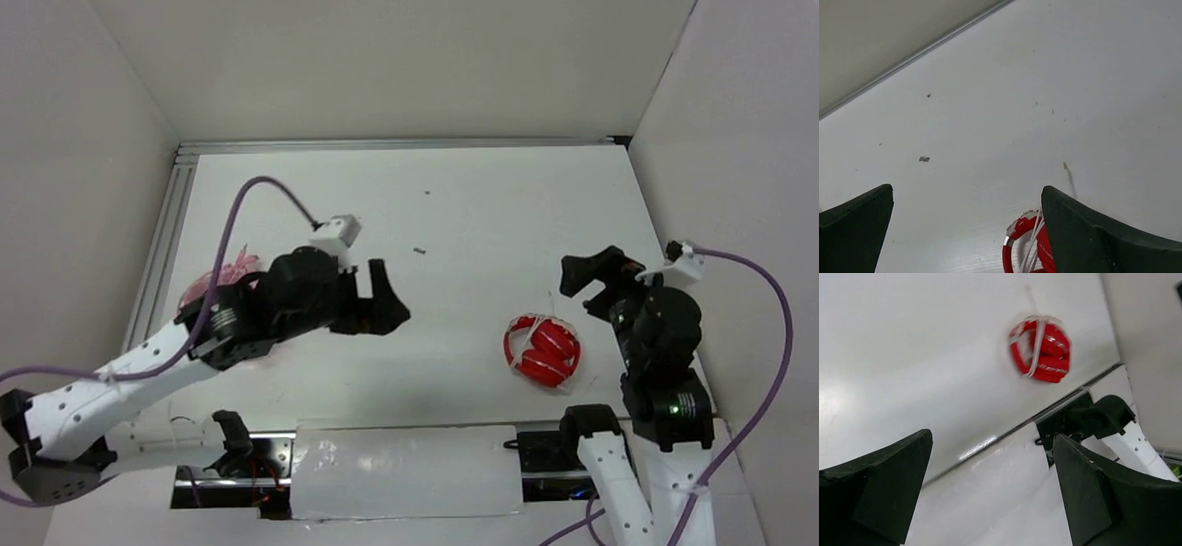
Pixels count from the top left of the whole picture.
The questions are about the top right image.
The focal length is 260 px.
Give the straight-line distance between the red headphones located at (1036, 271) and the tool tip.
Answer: That's about 241 mm.
